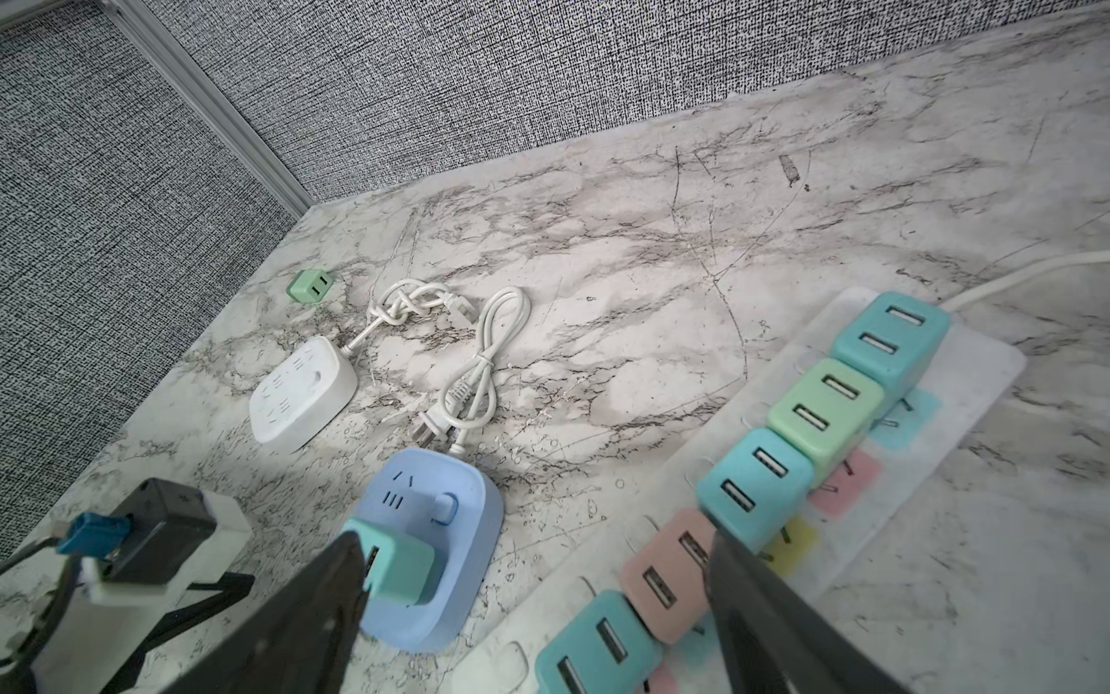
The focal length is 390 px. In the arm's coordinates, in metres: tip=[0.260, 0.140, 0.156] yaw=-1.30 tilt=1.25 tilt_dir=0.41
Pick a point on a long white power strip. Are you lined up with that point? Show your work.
Long white power strip: at (961, 385)
Going straight down, the gripper lands at: (652, 646)
Gap right in the image ≈ 0.167 m
Gap up in the image ≈ 0.084 m
Image right, in the arm's axes = (cos(yaw), sin(yaw)) = (cos(-1.30), sin(-1.30)) = (0.267, -0.964)
Image up, in the arm's axes = (-sin(yaw), cos(yaw)) = (0.964, 0.267)
Move = gap right × image right + gap up × image up = 0.167 × (0.267, -0.964) + 0.084 × (0.964, 0.267) = (0.126, -0.139) m
Goal = tip + move = (0.260, 0.140) + (0.126, -0.139) = (0.386, 0.001) m
Distance to move = √(0.126² + (-0.139)²) = 0.188 m
Lined up (within 0.02 m)? 0.188 ≥ 0.02, so no
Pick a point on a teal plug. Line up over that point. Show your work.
Teal plug: at (402, 567)
Going straight down, the gripper lands at: (652, 646)
Gap right in the image ≈ -0.107 m
Gap up in the image ≈ 0.026 m
Image right, in the arm's axes = (cos(yaw), sin(yaw)) = (cos(-1.30), sin(-1.30)) = (0.267, -0.964)
Image up, in the arm's axes = (-sin(yaw), cos(yaw)) = (0.964, 0.267)
Move = gap right × image right + gap up × image up = -0.107 × (0.267, -0.964) + 0.026 × (0.964, 0.267) = (-0.004, 0.110) m
Goal = tip + move = (0.260, 0.140) + (-0.004, 0.110) = (0.256, 0.250) m
Distance to move = √((-0.004)² + 0.110²) = 0.110 m
Lined up before the move (within 0.02 m)? 0.110 ≥ 0.02, so no
